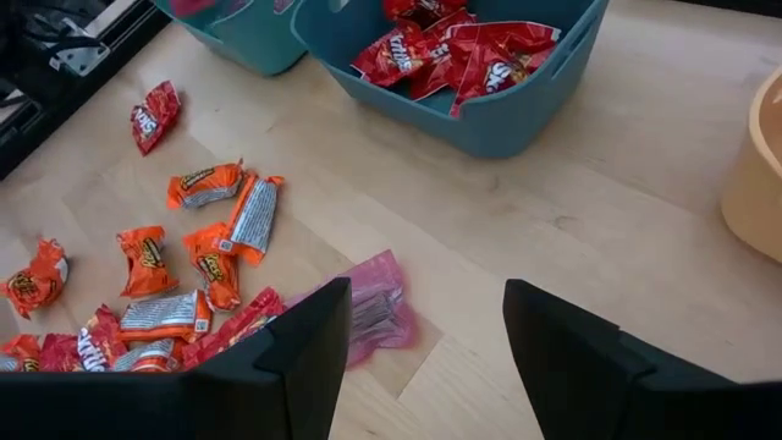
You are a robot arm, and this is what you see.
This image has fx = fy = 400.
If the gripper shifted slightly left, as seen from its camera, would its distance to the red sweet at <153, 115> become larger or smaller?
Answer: Smaller.
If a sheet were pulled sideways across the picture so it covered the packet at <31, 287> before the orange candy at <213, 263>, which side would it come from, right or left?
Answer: Left.
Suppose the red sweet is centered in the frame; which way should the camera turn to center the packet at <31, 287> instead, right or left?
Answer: Left.
